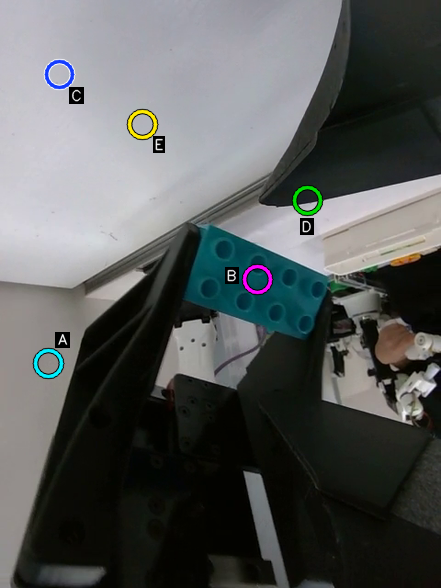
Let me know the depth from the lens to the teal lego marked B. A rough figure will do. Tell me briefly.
I'd say 15 cm.
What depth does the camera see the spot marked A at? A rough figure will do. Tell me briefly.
It's 72 cm away.
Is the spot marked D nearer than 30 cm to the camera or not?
yes
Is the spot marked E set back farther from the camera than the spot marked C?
yes
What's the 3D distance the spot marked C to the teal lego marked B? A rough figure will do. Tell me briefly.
Best guess: 25 cm.
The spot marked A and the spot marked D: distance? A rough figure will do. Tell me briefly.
I get 72 cm.
